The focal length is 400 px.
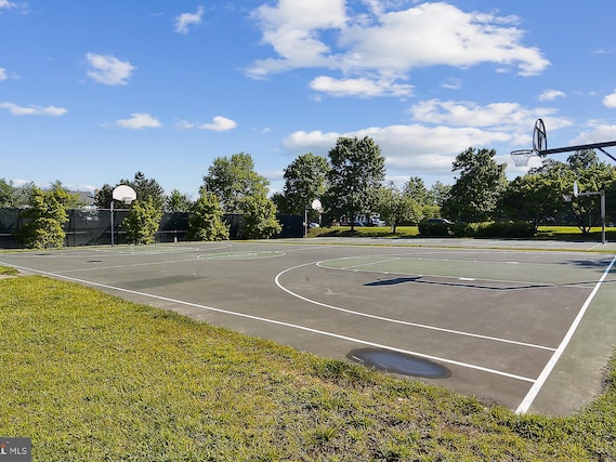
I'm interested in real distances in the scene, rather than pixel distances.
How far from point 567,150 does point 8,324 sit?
13.8 metres

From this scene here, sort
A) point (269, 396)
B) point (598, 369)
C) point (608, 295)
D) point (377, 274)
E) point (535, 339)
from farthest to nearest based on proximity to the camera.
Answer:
point (377, 274) > point (608, 295) > point (535, 339) > point (598, 369) > point (269, 396)

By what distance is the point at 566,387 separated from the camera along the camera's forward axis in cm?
428

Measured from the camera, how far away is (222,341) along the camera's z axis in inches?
220

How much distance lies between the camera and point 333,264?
1568 cm

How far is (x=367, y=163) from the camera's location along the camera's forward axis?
162ft

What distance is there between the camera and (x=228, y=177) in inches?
2195

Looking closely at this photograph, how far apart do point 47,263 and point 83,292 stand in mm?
8555

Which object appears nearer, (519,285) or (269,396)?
(269,396)

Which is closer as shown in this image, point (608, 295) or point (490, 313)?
point (490, 313)

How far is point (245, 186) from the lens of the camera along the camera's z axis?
56.8 meters

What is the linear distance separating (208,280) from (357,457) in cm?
908

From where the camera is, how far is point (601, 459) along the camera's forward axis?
9.69 feet

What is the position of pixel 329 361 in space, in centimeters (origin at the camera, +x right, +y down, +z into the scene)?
(26, 156, 482)

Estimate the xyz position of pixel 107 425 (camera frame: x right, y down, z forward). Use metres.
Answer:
(-1.63, 1.58, 3.26)

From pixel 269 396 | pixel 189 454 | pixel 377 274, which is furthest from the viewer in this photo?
pixel 377 274

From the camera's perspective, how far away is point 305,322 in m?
6.85

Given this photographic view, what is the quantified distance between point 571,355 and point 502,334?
102 centimetres

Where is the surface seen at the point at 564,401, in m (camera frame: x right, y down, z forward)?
(2.49, 1.66, 3.95)

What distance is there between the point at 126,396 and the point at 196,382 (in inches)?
26.6

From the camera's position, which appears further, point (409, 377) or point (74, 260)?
point (74, 260)

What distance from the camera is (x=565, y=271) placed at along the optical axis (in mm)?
13544

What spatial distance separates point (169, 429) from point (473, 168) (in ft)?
148
